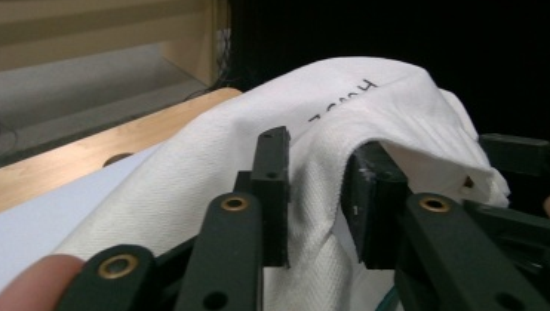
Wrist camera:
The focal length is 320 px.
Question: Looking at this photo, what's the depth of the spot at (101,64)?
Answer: Roughly 206.4 cm.

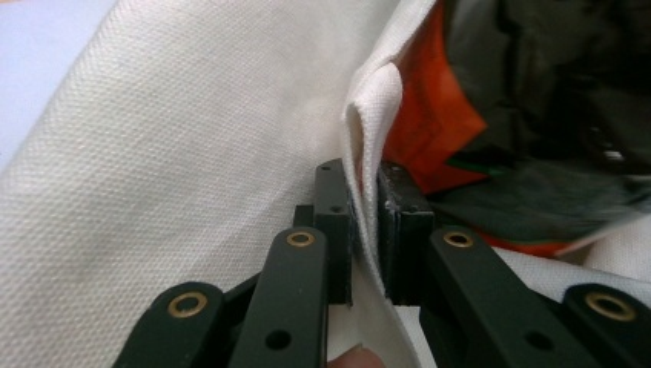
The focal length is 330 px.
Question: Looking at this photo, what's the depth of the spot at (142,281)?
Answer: Roughly 8.7 cm.

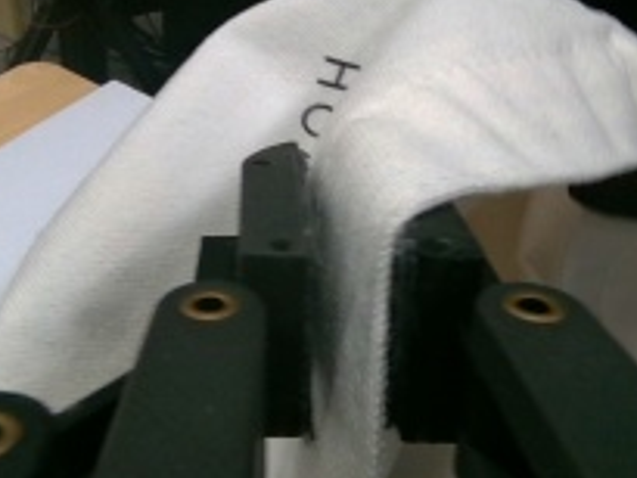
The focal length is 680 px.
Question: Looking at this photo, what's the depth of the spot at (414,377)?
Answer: Roughly 8.3 cm.

